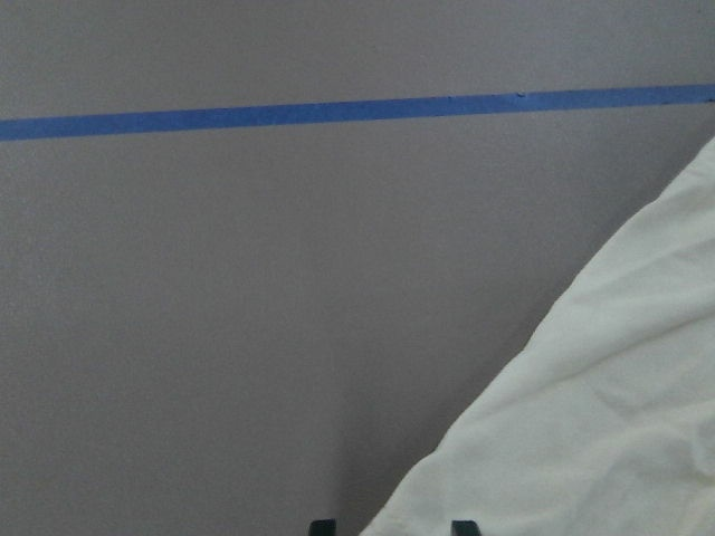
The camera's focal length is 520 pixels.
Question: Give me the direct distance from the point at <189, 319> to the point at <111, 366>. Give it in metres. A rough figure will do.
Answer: 0.03 meters.

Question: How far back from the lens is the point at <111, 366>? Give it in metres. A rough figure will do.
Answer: 0.18 meters.

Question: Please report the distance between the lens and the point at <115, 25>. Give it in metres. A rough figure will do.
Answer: 0.23 meters.

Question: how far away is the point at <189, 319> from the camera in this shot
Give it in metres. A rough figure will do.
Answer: 0.19 meters.

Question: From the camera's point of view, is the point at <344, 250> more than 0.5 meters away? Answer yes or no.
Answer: No.

